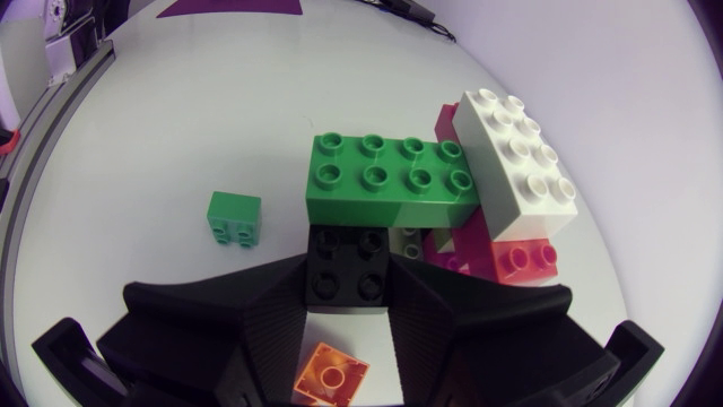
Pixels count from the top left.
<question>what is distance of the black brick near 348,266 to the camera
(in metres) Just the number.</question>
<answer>0.094</answer>
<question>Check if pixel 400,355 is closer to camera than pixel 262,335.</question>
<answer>no</answer>
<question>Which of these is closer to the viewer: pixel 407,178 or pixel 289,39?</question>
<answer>pixel 407,178</answer>
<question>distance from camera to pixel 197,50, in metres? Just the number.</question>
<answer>0.286</answer>
